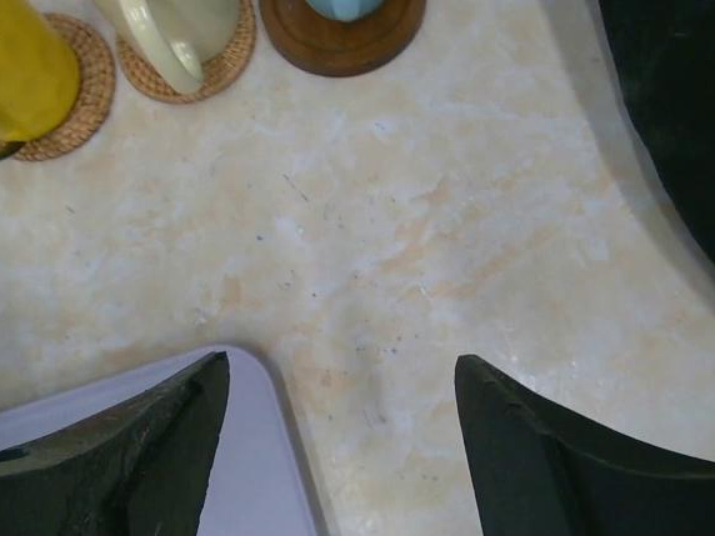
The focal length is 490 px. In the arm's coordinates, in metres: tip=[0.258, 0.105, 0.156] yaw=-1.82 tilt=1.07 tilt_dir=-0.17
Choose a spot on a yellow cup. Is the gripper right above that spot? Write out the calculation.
Yellow cup: pixel (18, 71)
Spot straight below the gripper: (378, 384)
Error right in the picture ≈ -0.198 m
Error up in the picture ≈ 0.171 m
Picture right, in the arm's axes = (cos(yaw), sin(yaw)) = (cos(-1.82), sin(-1.82)) = (-0.247, -0.969)
Picture up, in the arm's axes = (-sin(yaw), cos(yaw)) = (0.969, -0.247)
Move = error right × picture right + error up × picture up = -0.198 × (-0.247, -0.969) + 0.171 × (0.969, -0.247) = (0.215, 0.150) m
Goal = tip + move = (0.258, 0.105) + (0.215, 0.150) = (0.473, 0.255) m
Length of the move = √(0.215² + 0.150²) = 0.262 m
Lined up (within 0.02 m)? 0.262 ≥ 0.02, so no
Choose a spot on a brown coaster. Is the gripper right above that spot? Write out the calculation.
Brown coaster: pixel (223, 69)
Spot straight below the gripper: (378, 384)
Error right in the picture ≈ -0.099 m
Error up in the picture ≈ 0.202 m
Picture right, in the arm's axes = (cos(yaw), sin(yaw)) = (cos(-1.82), sin(-1.82)) = (-0.247, -0.969)
Picture up, in the arm's axes = (-sin(yaw), cos(yaw)) = (0.969, -0.247)
Move = error right × picture right + error up × picture up = -0.099 × (-0.247, -0.969) + 0.202 × (0.969, -0.247) = (0.220, 0.046) m
Goal = tip + move = (0.258, 0.105) + (0.220, 0.046) = (0.478, 0.151) m
Length of the move = √(0.220² + 0.046²) = 0.225 m
Lined up (within 0.02 m)? 0.225 ≥ 0.02, so no
